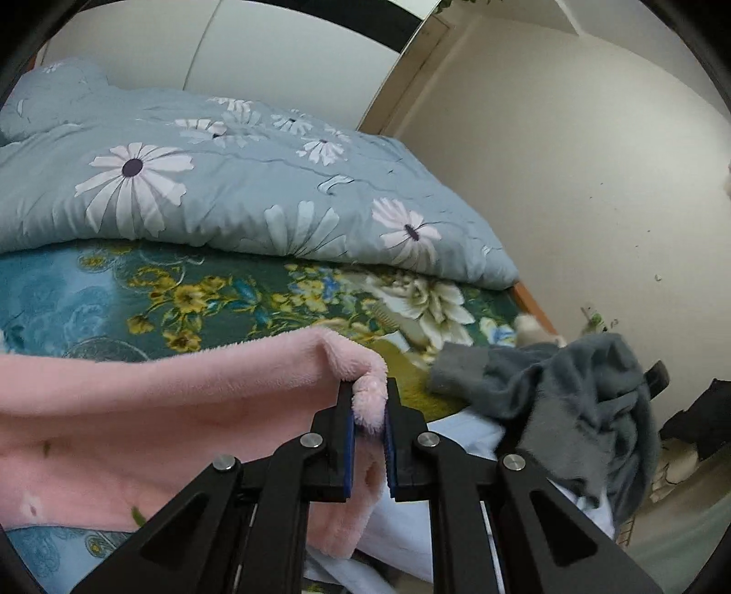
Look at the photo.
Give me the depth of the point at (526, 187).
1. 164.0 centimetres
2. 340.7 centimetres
1
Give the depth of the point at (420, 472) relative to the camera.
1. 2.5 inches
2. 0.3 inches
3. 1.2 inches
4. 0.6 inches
1
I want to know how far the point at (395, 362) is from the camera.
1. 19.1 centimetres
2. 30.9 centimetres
2
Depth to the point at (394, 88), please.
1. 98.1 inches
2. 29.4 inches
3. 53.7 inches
1
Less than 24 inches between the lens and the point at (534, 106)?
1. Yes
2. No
2
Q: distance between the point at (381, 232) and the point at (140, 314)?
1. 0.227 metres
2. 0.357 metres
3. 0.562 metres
2
